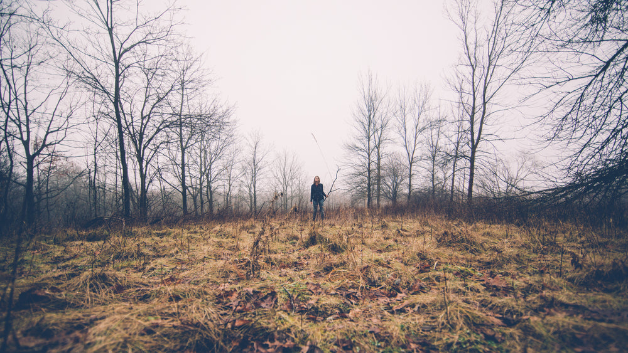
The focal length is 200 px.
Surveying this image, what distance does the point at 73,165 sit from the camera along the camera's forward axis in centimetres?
1623

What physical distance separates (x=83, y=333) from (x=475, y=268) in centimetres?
430

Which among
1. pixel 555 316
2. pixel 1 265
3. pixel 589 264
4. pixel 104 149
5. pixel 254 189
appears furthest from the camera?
pixel 254 189

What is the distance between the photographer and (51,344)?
1.32 metres

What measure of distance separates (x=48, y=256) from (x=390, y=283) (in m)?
5.48

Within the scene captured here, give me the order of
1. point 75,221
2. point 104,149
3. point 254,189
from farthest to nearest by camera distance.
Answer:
point 254,189 → point 104,149 → point 75,221

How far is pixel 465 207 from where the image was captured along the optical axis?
25.7 ft

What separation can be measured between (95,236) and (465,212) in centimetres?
1117

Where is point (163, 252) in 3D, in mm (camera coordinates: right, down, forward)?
(-2782, 1417, 3645)

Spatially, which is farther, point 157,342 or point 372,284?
point 372,284

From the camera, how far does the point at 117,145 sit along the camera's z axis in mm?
11398

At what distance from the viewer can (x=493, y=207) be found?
5.86m

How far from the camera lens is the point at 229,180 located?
1884 cm

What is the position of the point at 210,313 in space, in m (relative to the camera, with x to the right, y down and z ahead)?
(-0.97, 1.28, 1.84)

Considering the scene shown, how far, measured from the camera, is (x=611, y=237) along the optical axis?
3.46 m

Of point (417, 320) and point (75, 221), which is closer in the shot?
point (417, 320)

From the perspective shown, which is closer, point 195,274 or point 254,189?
point 195,274

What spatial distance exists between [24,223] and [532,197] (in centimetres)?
1189

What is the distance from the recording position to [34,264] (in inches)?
115

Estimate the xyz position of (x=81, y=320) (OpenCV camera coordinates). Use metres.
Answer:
(-1.92, 1.19, 1.63)

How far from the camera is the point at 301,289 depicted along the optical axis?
2.37 meters

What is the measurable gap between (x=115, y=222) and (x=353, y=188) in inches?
590

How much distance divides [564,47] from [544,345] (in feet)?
16.2
